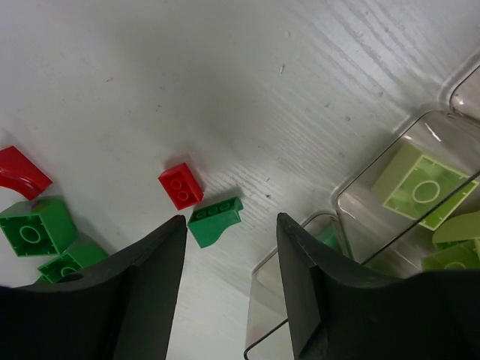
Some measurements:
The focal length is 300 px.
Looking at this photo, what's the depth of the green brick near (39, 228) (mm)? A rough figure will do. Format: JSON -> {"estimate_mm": 183}
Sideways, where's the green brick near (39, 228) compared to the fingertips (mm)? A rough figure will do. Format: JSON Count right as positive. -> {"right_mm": -121}
